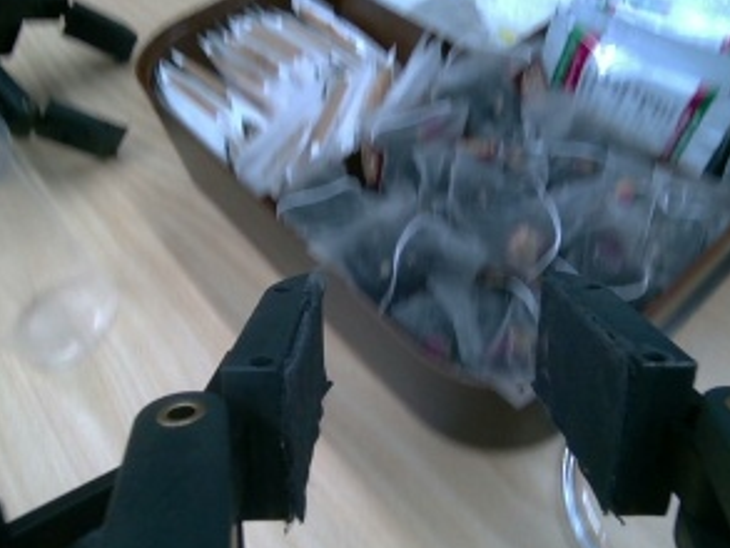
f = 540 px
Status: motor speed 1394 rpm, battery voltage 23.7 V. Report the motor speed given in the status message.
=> The motor speed is 1394 rpm.
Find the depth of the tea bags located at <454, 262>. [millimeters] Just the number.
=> 167
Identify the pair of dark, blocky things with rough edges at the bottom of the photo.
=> They are the fingers of a gripper.
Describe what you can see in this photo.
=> A brown container with rounded corners sits on a light wooden surface, filled with narrow white and brown packets, many sheer pouches with pale strings, and some shiny silvery packets. Two dark gripper fingers reach in from the bottom of the view, and a clear, transparent object stands on the left. The picture is rather blurry.
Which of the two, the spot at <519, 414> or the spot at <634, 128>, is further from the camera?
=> spot at <634, 128>
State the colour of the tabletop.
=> Light wood brown
